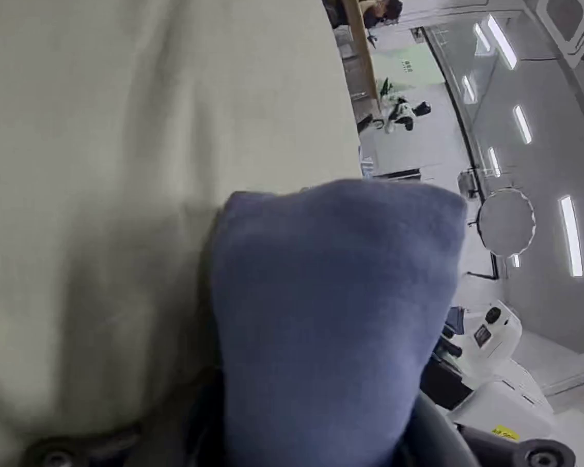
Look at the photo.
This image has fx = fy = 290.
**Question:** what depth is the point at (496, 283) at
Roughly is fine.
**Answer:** 716 centimetres

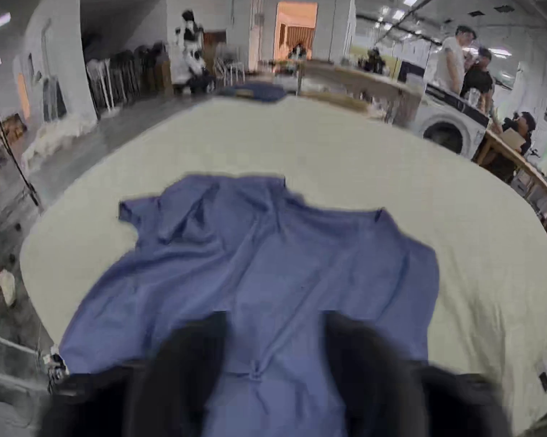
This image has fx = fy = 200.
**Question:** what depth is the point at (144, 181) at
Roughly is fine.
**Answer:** 34 centimetres

